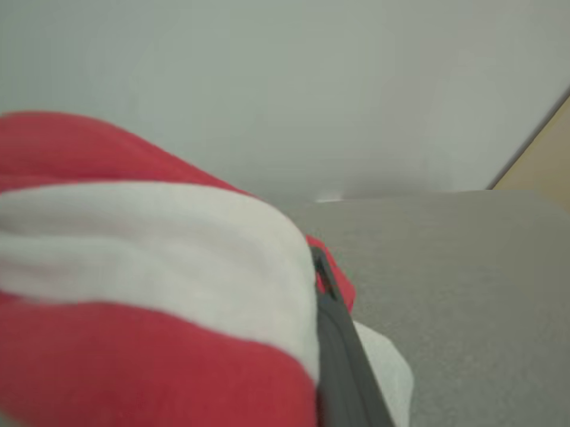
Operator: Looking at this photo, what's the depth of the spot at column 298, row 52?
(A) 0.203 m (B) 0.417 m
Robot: B
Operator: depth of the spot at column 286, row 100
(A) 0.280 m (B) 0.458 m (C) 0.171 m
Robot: B
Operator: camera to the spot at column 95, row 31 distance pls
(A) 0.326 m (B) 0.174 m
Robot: A
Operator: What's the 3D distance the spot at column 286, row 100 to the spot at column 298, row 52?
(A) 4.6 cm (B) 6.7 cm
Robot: B
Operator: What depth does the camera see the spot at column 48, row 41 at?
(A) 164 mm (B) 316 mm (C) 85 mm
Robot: B
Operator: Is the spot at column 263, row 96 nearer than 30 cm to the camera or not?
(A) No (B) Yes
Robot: A
